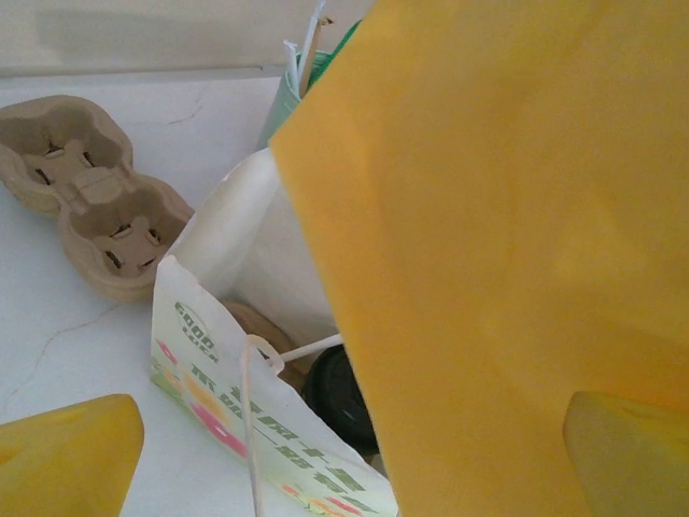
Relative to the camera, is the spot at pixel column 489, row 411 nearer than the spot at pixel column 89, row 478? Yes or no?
No

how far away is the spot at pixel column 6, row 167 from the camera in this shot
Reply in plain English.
The camera is separated from the spot at pixel column 6, row 167 by 0.36 m.

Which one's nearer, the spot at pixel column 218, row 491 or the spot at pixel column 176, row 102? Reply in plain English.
Between the spot at pixel column 218, row 491 and the spot at pixel column 176, row 102, the one that comes first in depth is the spot at pixel column 218, row 491.

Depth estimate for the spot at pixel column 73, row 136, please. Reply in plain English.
Relative to the camera, the spot at pixel column 73, row 136 sits at a depth of 0.42 m.

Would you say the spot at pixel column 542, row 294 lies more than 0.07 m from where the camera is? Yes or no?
Yes

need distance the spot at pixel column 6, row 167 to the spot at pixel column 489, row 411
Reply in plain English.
The 3D distance between the spot at pixel column 6, row 167 and the spot at pixel column 489, row 411 comes to 0.42 m.

